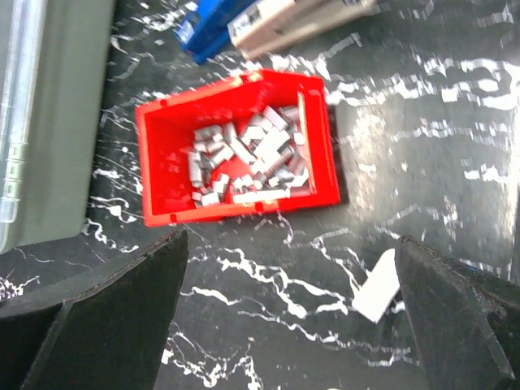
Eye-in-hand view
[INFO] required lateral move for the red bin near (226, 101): left
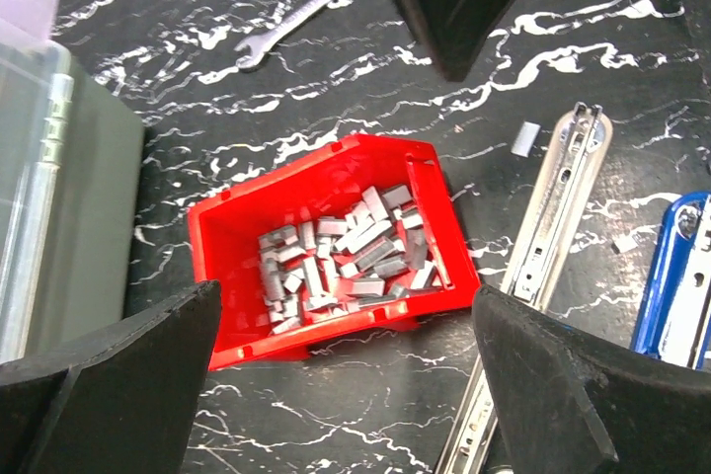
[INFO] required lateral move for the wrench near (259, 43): left
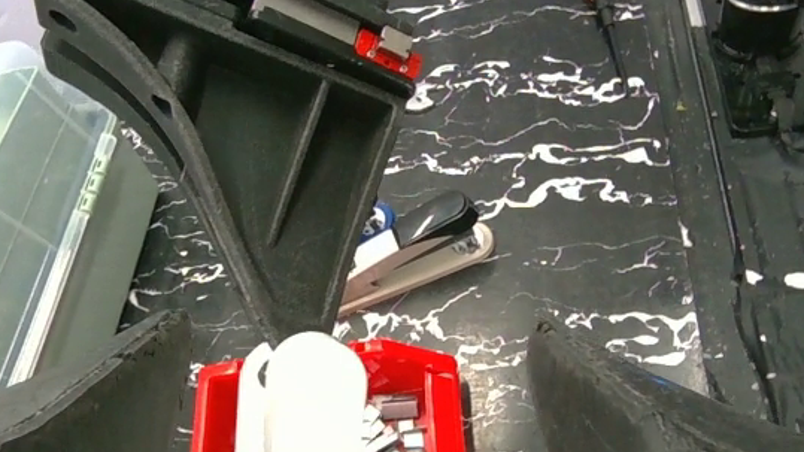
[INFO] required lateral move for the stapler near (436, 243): right
